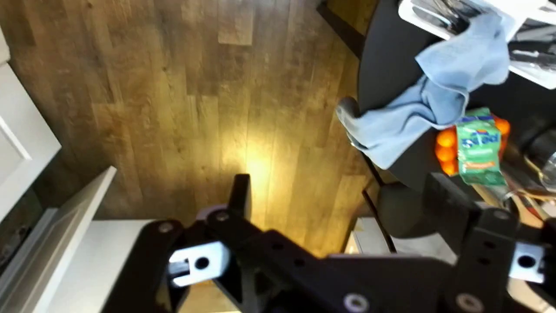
Prompt: Give the depth of the blue cloth seen at (x=443, y=96) relative to the camera.
Response: Approx. 0.53 metres

Prompt: Report the depth value at point (x=305, y=160).
Response: Approx. 1.52 metres

Prompt: What is the distance between the camera and the green packet seen at (x=479, y=148)?
Response: Approx. 0.55 metres

Prompt: Range to the round dark table seen at (x=386, y=57)?
Response: Approx. 0.51 metres

Prompt: Checking: how far is point (x=213, y=63) from my camera right now?
Response: Approx. 1.21 metres

Prompt: Who's farther from the camera here, point (x=284, y=43) or point (x=145, y=148)?
Response: Point (x=145, y=148)

Prompt: For this image, determine the depth of point (x=175, y=174).
Response: Approx. 1.49 metres

